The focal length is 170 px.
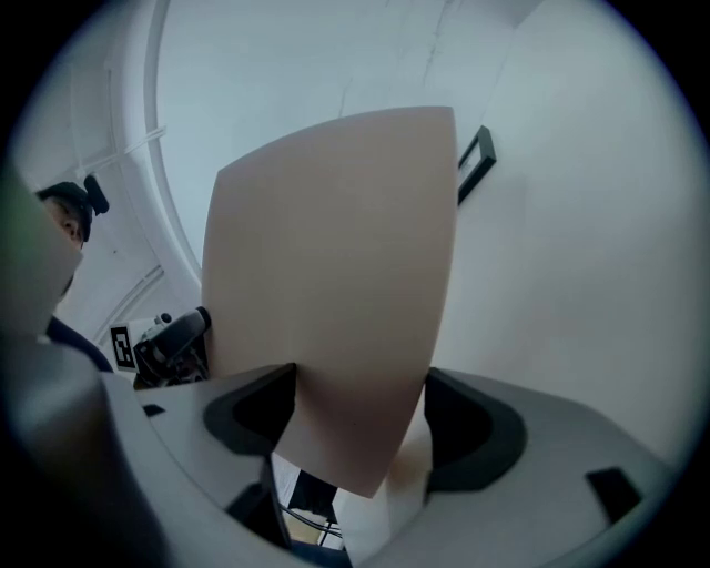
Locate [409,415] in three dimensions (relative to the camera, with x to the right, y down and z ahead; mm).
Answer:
(25, 63, 66)

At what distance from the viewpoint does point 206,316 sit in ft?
0.45

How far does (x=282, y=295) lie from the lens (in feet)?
0.30

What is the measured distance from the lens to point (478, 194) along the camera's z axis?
0.19m

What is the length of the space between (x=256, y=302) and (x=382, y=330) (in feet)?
0.27

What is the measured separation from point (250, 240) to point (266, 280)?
32 mm

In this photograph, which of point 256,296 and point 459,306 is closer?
point 256,296

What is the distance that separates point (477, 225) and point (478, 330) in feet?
0.45

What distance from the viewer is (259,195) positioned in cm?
9.7

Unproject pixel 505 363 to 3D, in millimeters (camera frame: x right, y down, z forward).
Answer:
(127, 69, 108)

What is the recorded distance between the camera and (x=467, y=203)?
0.22 m

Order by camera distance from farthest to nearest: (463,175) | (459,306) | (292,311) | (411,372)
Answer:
1. (463,175)
2. (459,306)
3. (292,311)
4. (411,372)

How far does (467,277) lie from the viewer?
0.644 feet

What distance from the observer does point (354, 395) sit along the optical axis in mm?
76

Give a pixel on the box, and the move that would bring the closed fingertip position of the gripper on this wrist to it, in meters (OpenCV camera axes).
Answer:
(333, 288), offset (-0.005, -0.051, -0.027)

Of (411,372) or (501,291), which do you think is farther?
(501,291)

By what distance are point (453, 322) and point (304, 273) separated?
20.5 cm

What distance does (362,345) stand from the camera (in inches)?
2.94
